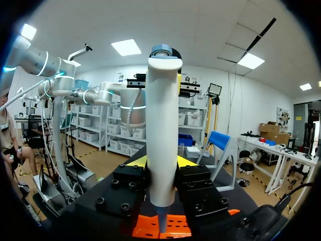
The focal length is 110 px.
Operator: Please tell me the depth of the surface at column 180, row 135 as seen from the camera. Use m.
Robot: around 2.604m
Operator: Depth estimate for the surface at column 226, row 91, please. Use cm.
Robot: around 255.7cm
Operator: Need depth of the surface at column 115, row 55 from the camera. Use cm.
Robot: around 236.9cm
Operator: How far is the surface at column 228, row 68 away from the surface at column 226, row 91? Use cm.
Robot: around 66.7cm
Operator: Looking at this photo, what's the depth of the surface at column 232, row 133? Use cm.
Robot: around 250.0cm
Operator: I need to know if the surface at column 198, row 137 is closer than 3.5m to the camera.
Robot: yes
